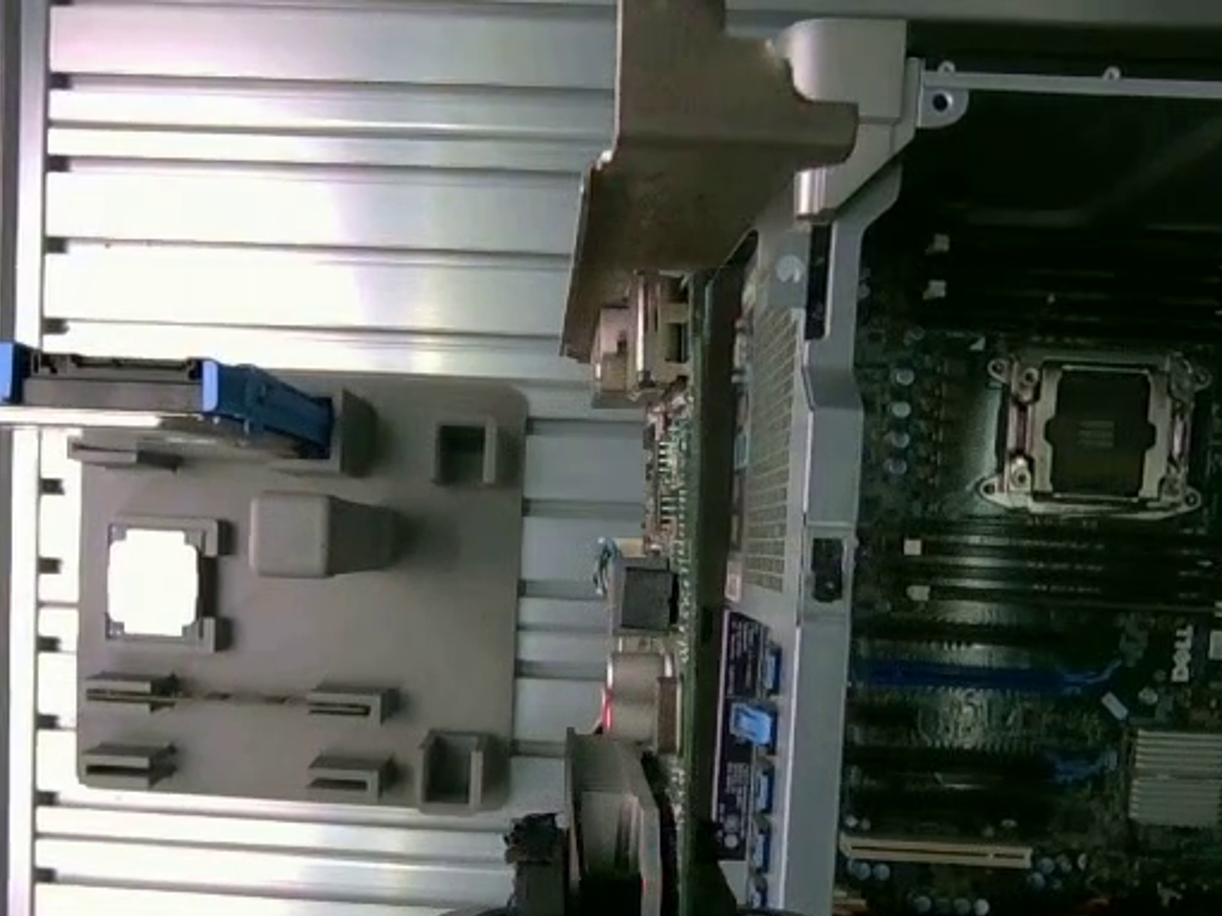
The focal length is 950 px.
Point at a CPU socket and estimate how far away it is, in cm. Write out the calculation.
Position in the image: (1094, 424)
Endpoints: (1000, 429), (1189, 438)
Size in the image = √((1189 - 1000)² + (438 - 429)²) = 189 px
True size ≈ 8.6 cm
Distance from the camera = focal length · true size / size in the image = 950 · 8.6 / 189 = 43.2 cm
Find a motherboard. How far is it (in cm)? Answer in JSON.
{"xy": [1086, 711], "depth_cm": 43.6}
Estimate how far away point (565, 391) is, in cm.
45.4
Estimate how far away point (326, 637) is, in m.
0.459
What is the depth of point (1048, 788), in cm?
43.8
